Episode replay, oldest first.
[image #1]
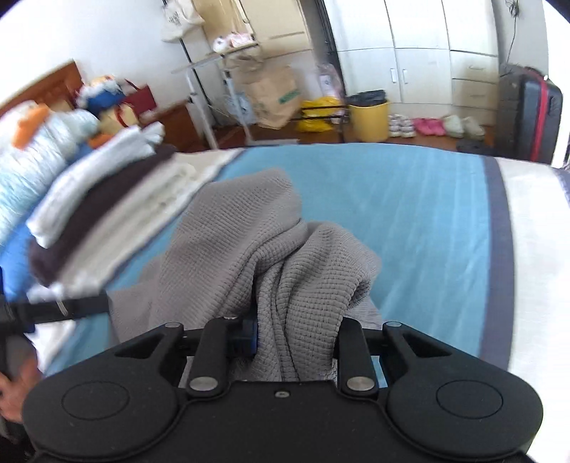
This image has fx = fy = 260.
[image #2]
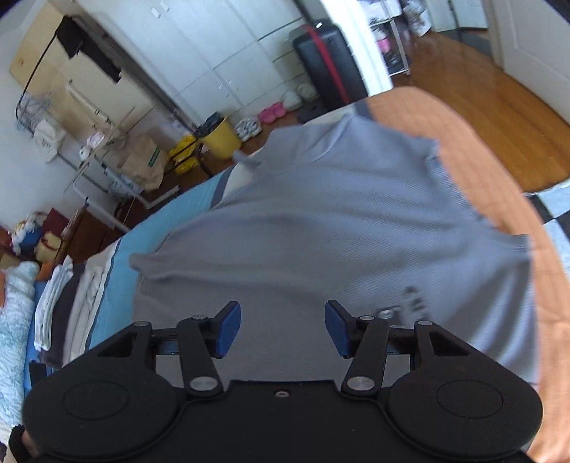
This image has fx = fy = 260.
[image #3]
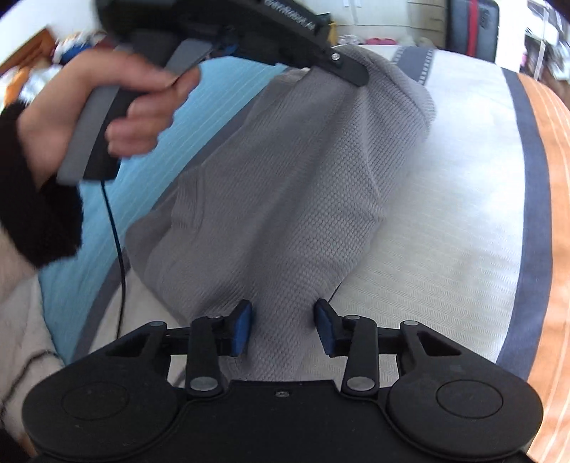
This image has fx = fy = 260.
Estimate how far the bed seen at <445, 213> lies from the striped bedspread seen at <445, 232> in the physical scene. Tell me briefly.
Around 1.7 cm, point to point.
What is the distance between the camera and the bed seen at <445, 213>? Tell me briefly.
That's 17.5 cm.
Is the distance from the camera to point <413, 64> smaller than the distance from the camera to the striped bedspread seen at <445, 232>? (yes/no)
No.
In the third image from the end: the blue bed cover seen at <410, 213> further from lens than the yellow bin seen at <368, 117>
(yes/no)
No.
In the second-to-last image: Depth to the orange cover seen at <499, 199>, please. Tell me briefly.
Maybe 26.0 cm.
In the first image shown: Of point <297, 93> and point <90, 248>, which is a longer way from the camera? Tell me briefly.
That would be point <297, 93>.
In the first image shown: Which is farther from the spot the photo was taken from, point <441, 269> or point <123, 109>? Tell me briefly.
Probably point <123, 109>.
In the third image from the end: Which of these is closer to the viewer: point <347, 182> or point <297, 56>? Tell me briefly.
Closer: point <347, 182>
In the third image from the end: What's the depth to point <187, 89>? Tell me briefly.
Roughly 152.6 cm from the viewpoint.
